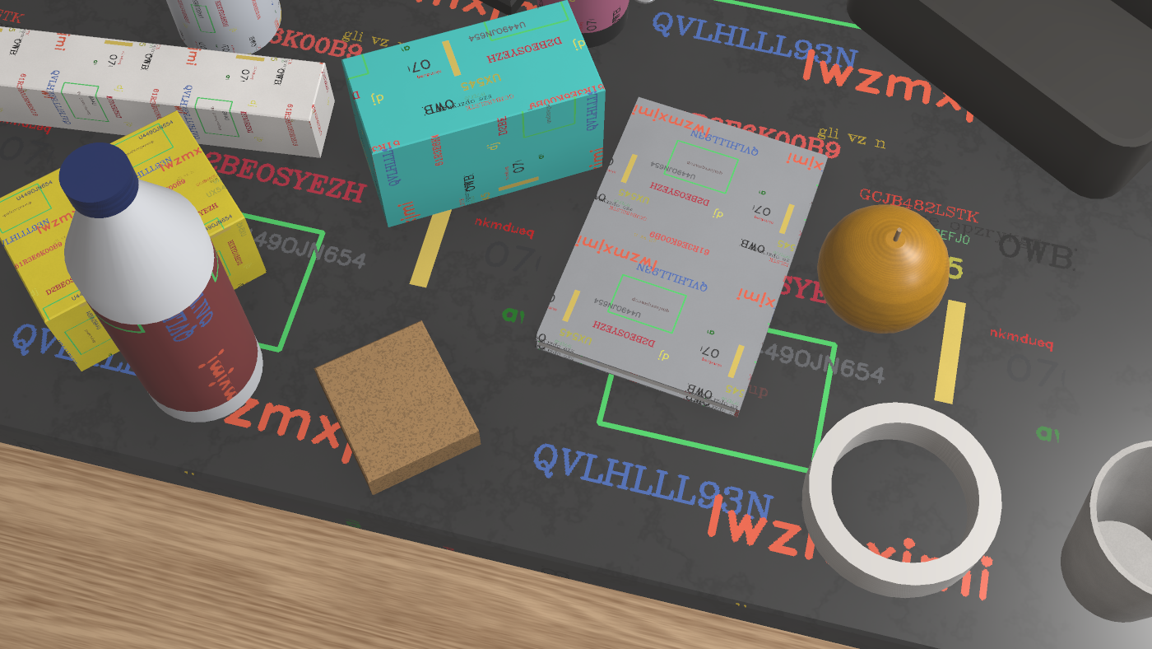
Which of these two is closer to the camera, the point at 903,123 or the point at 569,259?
the point at 569,259

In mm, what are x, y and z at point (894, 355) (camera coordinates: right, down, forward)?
(178, 17, 781)

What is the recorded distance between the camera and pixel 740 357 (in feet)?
2.52

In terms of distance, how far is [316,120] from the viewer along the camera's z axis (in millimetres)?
814

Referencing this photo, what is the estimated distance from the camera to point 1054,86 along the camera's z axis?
85.8cm

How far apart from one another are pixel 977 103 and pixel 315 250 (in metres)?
0.40

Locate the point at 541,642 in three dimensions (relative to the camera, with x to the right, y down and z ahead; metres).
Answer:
(-0.041, 0.377, 1.660)

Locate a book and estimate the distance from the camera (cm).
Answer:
(683, 256), 79.5 cm

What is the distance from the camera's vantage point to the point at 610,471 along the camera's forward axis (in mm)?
749

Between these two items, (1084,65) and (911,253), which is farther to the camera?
(1084,65)

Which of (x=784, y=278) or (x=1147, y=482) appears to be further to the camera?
(x=784, y=278)

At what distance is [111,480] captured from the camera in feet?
5.73

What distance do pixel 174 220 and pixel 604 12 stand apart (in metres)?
0.32

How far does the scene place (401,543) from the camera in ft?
5.62

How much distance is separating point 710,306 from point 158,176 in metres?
0.31

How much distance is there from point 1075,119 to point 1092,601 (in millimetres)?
269

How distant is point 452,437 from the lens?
0.73m

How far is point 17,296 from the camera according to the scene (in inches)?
31.22
